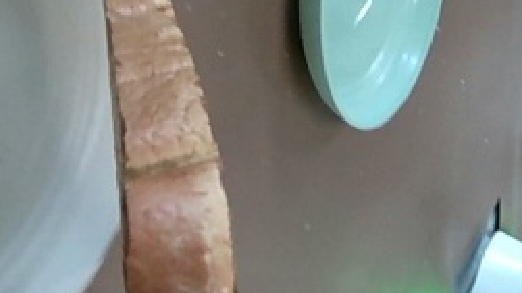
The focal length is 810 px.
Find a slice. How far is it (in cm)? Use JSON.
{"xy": [169, 169], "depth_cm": 13.6}
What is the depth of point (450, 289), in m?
0.869
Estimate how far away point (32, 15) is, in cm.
28.3
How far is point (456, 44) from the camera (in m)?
0.747
